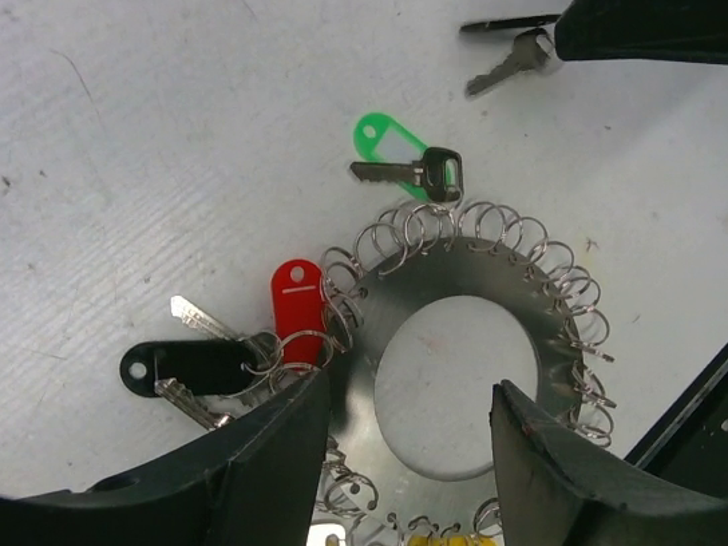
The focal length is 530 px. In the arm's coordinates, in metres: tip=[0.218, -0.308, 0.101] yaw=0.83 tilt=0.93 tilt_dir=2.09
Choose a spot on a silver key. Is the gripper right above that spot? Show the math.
Silver key: at (533, 47)
Going straight down, the gripper lands at: (345, 364)
Error right in the picture ≈ 0.089 m
Error up in the picture ≈ 0.150 m
Picture right, in the arm's axes = (cos(yaw), sin(yaw)) = (cos(0.83), sin(0.83)) = (0.675, 0.738)
Picture up, in the arm's axes = (-sin(yaw), cos(yaw)) = (-0.738, 0.675)
Move = error right × picture right + error up × picture up = 0.089 × (0.675, 0.738) + 0.150 × (-0.738, 0.675) = (-0.051, 0.167) m
Target = tip + move = (0.218, -0.308) + (-0.051, 0.167) = (0.167, -0.141) m
Distance to move = √((-0.051)² + 0.167²) = 0.175 m
Lined up (within 0.02 m)? 0.175 ≥ 0.02, so no
